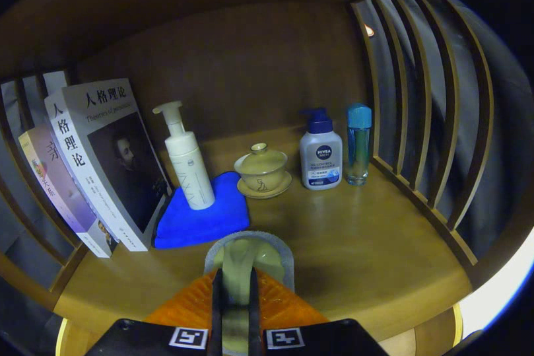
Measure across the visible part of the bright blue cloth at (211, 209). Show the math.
Real span ≈ 13.6 cm
Edges: (156, 228), (245, 198)
Span in pixels = √((245 − 156)² + (228 − 198)²) = 94 px
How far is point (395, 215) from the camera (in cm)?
23.1
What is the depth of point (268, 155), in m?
0.318
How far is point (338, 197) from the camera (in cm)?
29.7
